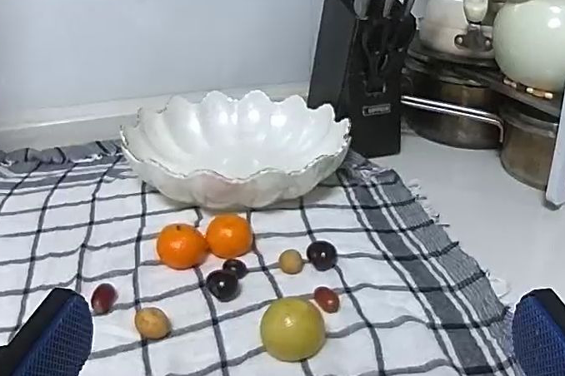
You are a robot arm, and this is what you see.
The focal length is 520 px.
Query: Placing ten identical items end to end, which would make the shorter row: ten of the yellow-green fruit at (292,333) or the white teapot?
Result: The yellow-green fruit
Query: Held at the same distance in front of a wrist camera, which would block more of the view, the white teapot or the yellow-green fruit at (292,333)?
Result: The white teapot
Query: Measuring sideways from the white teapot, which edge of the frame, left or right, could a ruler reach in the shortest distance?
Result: Right
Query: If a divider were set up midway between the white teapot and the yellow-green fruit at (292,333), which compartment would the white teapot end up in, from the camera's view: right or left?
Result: Right
